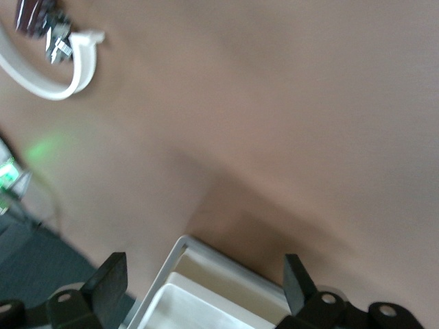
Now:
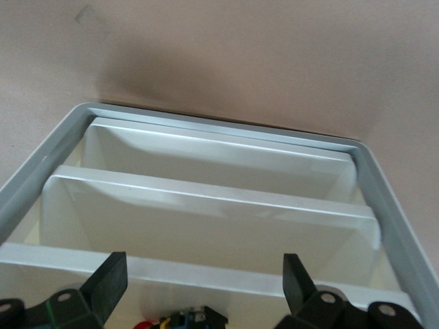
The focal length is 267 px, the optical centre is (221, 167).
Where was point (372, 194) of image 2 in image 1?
out of view
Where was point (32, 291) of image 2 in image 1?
out of view
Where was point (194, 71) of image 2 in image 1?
[248, 251]
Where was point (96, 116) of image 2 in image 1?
[187, 247]
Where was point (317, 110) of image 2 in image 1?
hidden
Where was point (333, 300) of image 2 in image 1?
on the gripper
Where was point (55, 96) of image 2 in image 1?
[169, 223]
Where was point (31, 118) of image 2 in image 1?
[149, 222]
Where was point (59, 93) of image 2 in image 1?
[172, 223]
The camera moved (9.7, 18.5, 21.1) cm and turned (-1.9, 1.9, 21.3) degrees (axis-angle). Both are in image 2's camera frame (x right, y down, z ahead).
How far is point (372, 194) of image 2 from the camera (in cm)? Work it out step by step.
In image 1: out of view, so can't triangulate
Depth by eye ≈ 22.3 cm
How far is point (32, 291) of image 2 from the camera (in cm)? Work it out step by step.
In image 1: out of view, so can't triangulate
Depth by eye ≈ 17.3 cm
